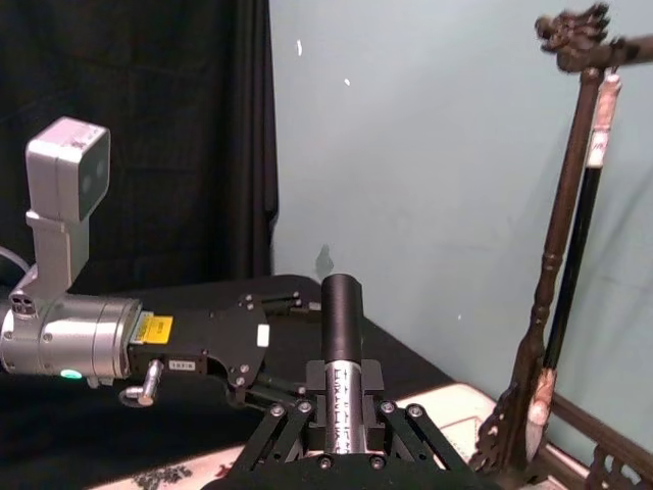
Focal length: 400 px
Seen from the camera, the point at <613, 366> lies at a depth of 34.6cm.
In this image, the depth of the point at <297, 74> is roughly 81.3cm.
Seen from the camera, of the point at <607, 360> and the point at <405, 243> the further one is the point at <405, 243>.
